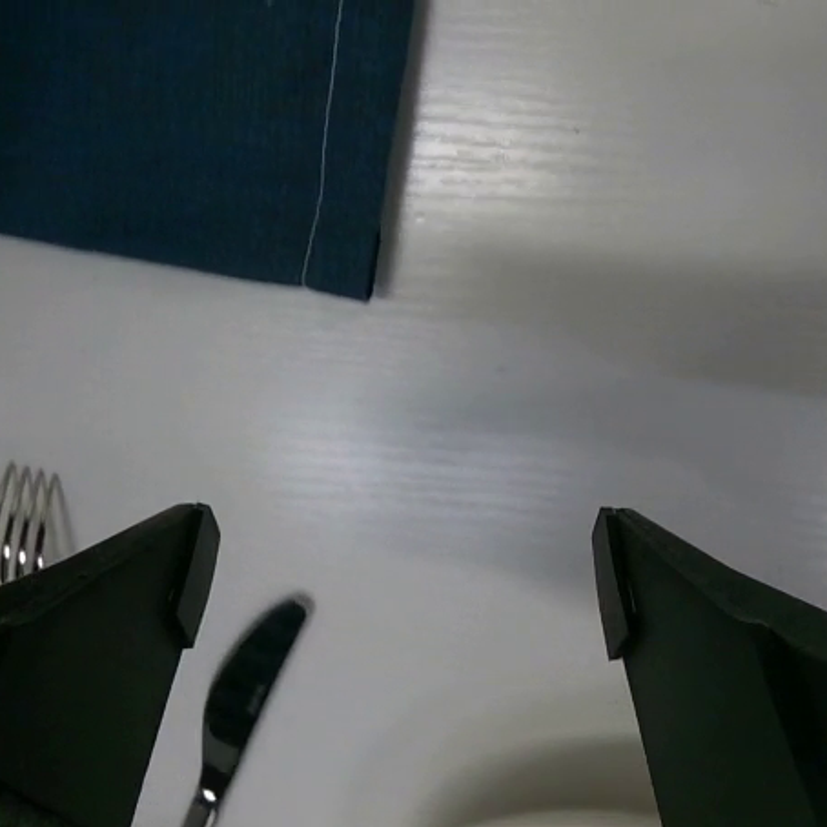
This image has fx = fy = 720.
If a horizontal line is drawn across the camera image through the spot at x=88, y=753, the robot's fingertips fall above it.
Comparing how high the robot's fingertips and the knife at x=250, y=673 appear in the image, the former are higher.
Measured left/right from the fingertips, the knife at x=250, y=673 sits 0.06 m to the left.
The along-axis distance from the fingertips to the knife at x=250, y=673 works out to 0.02 m.
